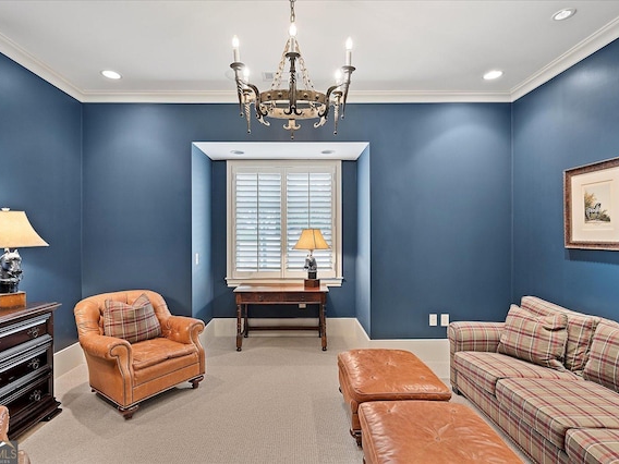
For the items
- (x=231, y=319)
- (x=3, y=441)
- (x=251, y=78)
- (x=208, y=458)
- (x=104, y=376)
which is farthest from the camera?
(x=231, y=319)

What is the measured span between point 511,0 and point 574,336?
2.39m

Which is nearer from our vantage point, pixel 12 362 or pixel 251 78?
pixel 12 362

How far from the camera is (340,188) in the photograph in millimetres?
4920

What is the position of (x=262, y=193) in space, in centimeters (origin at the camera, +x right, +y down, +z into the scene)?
(-66, -53, 491)

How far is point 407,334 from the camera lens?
401 cm

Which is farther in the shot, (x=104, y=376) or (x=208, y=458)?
(x=104, y=376)

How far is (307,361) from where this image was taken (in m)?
3.95

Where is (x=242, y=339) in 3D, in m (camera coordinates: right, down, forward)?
(-0.85, 1.35, 4.45)

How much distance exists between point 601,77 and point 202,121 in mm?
3647

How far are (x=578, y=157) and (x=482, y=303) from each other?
1737 millimetres

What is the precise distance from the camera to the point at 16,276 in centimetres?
260

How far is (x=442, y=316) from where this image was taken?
4013 millimetres

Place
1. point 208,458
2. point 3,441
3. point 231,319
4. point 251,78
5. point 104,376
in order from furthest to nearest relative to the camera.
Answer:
1. point 231,319
2. point 251,78
3. point 104,376
4. point 208,458
5. point 3,441

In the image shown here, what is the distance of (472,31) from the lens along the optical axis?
2780 millimetres

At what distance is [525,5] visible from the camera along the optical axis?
248cm

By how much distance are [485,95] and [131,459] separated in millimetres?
4589

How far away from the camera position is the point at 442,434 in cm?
179

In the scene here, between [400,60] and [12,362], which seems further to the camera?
[400,60]

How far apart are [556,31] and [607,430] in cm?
273

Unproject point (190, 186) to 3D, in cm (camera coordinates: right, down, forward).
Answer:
(-135, -51, 396)

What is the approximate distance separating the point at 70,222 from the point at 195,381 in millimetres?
2118

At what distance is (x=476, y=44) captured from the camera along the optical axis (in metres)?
2.98
